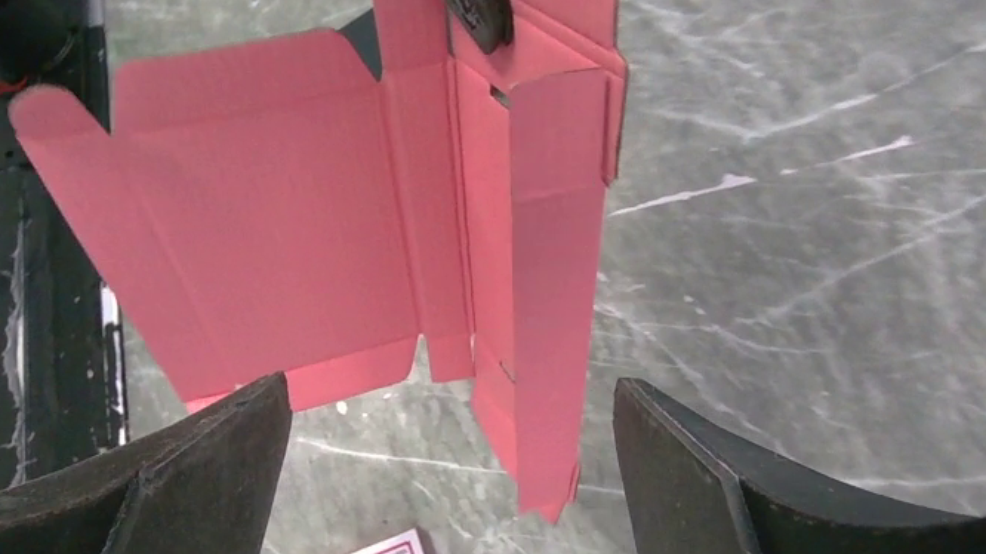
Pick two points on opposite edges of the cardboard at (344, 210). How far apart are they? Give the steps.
Real size ≈ 16.1 cm
Edge pixels: (37, 171), (598, 243)
Apparent size = √((598 − 37)² + (243 − 171)²) = 566 px
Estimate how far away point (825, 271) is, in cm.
40.9
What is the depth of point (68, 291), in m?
0.429
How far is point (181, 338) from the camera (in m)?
0.243
